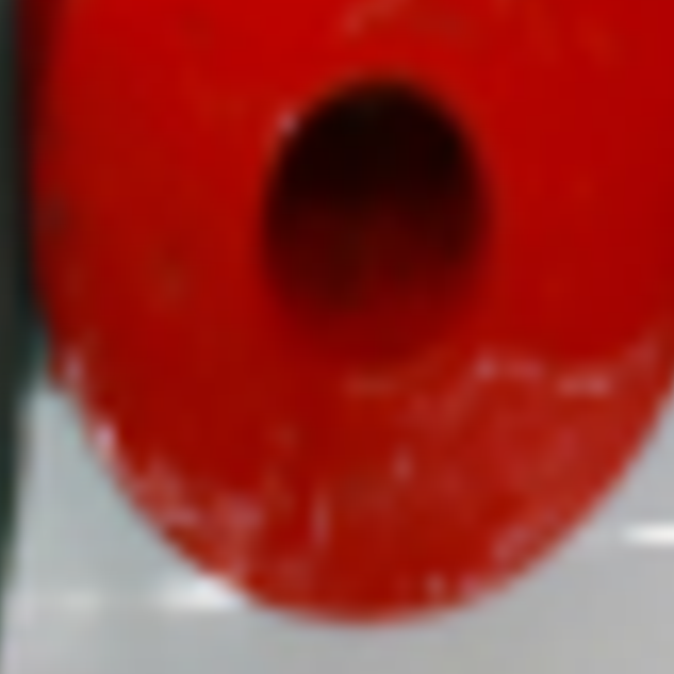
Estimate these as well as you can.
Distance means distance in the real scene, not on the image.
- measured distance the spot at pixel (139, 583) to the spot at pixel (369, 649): 3 in
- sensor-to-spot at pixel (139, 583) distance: 15 in
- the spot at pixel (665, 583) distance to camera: 16 in
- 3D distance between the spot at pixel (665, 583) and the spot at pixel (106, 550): 7 in
